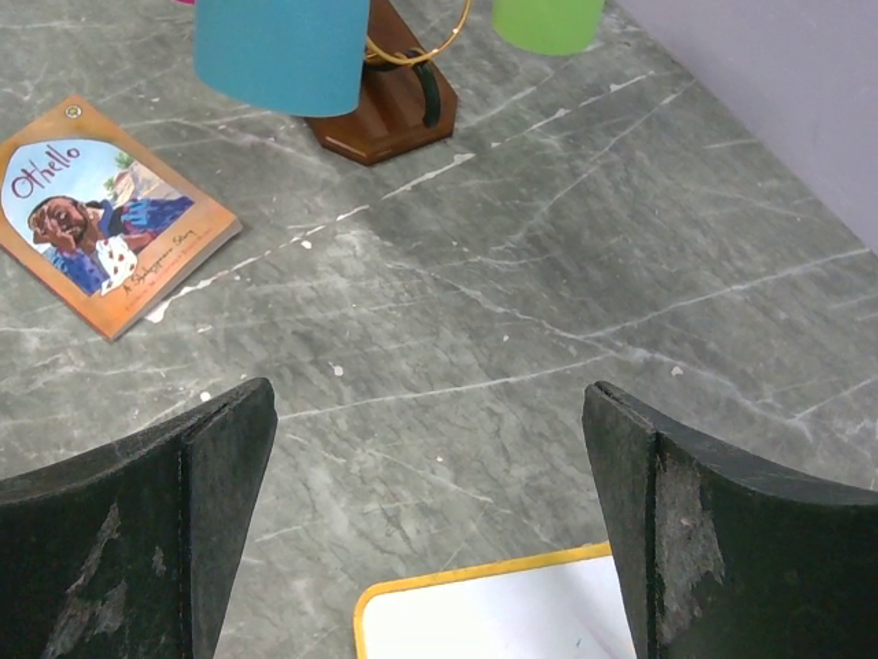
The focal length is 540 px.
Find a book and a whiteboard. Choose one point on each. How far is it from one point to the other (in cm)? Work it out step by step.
Book: pixel (99, 218), depth ≈ 41.9 cm
Whiteboard: pixel (550, 611), depth ≈ 26.5 cm
Gap across the image ≈ 39.5 cm
Depth gap = 41.9 - 26.5 = 15.4 cm
Total distance = sqrt(gap across the image^2 + depth gap^2) = sqrt(39.5^2 + 15.4^2) = 42.4 cm
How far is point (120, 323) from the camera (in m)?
0.39
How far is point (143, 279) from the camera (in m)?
0.40
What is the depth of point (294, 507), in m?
0.36
